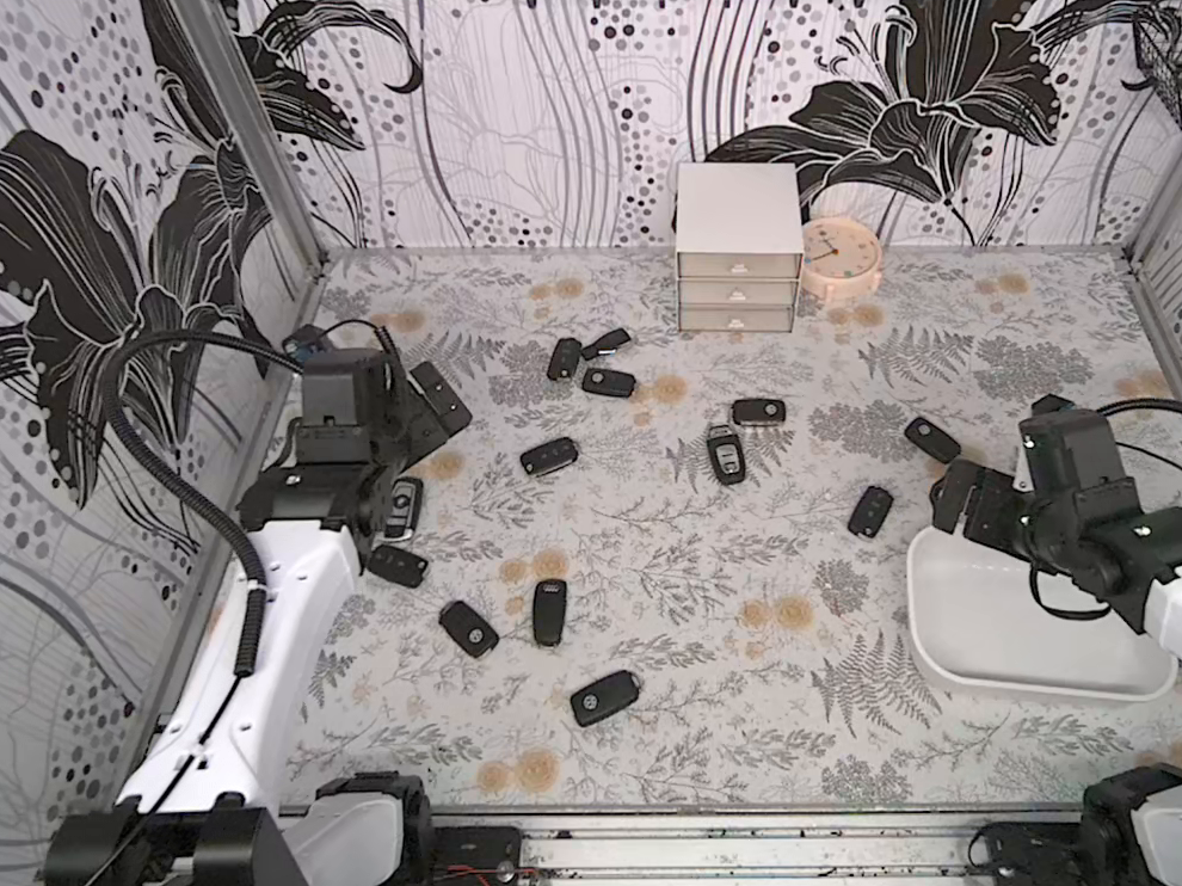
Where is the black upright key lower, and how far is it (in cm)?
(549, 595), 90.3 cm
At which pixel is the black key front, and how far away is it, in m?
(598, 700), 0.835 m
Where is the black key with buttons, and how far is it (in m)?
(561, 451), 1.019 m
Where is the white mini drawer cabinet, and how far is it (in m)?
(739, 223), 1.069 m
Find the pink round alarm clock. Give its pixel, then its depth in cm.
(838, 253), 119.5 cm
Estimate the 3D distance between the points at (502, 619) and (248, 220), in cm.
61.6
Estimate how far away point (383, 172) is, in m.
1.171
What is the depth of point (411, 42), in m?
1.022
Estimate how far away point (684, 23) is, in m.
1.010
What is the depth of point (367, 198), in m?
1.198
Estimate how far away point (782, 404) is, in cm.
105.9
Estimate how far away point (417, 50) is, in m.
1.034
